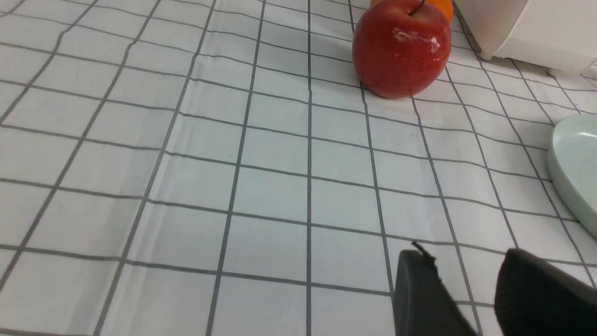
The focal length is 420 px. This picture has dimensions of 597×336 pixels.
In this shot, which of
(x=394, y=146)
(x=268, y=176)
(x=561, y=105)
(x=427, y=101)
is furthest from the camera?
(x=561, y=105)

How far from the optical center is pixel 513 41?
426 millimetres

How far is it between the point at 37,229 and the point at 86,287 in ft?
0.140

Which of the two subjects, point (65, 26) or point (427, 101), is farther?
point (427, 101)

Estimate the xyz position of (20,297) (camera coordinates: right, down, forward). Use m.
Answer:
(-0.124, 0.055, 0.186)

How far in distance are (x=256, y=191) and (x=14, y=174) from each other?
0.132m

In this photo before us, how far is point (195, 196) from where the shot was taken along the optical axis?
24.7cm

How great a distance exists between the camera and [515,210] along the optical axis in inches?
12.10

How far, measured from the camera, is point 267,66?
1.183 ft

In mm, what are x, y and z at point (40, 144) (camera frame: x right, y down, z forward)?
(-152, -17, 247)

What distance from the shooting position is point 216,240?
9.06 inches

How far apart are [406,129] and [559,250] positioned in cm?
13.9

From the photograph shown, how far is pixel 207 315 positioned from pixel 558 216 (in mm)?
263

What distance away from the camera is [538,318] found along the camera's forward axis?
0.095 metres

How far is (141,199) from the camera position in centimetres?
23.7

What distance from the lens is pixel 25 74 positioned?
11.16 inches

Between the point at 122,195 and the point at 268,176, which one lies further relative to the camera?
the point at 268,176

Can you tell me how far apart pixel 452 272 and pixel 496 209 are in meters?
0.078

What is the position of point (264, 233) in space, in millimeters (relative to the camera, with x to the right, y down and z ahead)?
(-21, 34, 241)

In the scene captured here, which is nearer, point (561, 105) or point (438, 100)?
point (438, 100)

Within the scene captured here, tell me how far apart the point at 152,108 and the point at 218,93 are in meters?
0.052

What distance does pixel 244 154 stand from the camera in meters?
0.281

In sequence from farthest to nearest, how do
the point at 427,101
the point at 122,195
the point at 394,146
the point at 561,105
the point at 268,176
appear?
the point at 561,105, the point at 427,101, the point at 394,146, the point at 268,176, the point at 122,195
